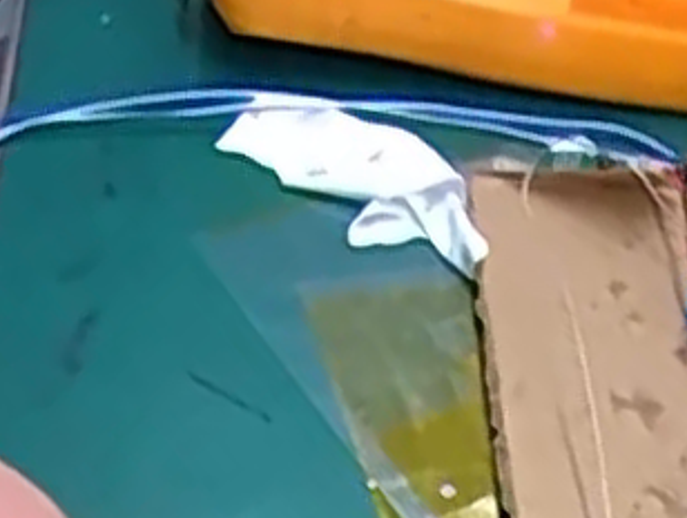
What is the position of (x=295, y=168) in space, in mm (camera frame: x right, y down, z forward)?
(-15, -28, 452)

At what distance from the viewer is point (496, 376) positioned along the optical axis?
382 mm

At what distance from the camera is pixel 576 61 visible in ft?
1.587

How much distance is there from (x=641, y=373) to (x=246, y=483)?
0.111m

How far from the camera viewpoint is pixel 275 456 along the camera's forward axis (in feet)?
1.213

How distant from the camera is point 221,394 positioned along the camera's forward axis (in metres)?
0.381

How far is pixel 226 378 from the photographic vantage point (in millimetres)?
383

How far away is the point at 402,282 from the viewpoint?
1.369ft

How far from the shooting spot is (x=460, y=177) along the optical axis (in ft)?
1.452

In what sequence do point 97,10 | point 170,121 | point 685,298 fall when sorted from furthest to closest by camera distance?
point 97,10, point 170,121, point 685,298

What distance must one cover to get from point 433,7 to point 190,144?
0.091 m

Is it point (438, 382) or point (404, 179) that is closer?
point (438, 382)

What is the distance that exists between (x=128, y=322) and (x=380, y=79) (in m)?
0.133

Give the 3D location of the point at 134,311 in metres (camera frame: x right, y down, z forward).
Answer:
(-0.058, 0.015, 0.402)

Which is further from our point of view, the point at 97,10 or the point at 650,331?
the point at 97,10

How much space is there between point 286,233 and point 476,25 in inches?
4.02

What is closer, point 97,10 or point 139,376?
point 139,376

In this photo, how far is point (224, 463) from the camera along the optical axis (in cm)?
36.8

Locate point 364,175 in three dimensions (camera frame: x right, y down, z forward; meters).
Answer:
(0.007, -0.026, 0.450)

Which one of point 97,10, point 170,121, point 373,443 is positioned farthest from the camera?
point 97,10

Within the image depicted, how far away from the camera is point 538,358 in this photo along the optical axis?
38.3 cm

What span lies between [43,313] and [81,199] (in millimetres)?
49

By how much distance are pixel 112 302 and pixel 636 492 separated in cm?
15.4
